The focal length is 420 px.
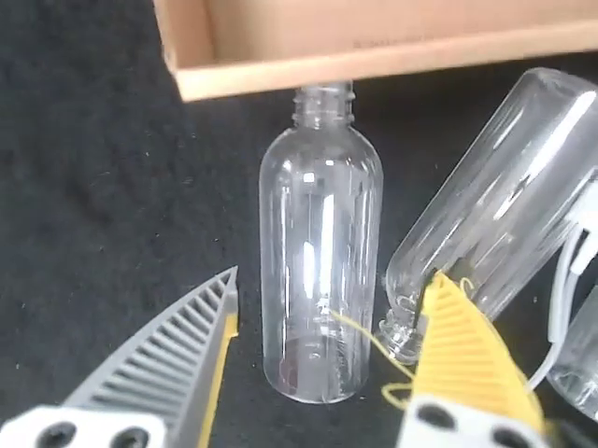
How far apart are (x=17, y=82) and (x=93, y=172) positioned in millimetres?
43

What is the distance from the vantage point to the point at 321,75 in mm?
103

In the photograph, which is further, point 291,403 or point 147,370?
point 291,403

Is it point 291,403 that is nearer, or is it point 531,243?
point 531,243

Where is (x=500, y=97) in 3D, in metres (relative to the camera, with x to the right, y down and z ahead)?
(0.075, -0.043, 0.151)

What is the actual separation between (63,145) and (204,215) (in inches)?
2.29

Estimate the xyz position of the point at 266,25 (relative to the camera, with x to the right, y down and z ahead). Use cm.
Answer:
(-0.8, -6.7, 14.8)

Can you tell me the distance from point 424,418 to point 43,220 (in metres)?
0.16

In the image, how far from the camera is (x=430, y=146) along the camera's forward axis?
155 millimetres

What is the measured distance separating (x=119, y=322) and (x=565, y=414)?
20.7 centimetres

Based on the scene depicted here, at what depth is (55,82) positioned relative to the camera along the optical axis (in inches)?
6.17

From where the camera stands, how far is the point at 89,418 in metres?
0.07

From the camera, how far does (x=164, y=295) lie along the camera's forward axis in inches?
7.13

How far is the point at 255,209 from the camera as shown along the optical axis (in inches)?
6.54

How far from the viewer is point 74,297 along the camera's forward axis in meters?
0.18

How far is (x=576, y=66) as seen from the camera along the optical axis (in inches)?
5.85

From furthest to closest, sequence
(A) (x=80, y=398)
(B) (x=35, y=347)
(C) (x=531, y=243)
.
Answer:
(B) (x=35, y=347), (C) (x=531, y=243), (A) (x=80, y=398)

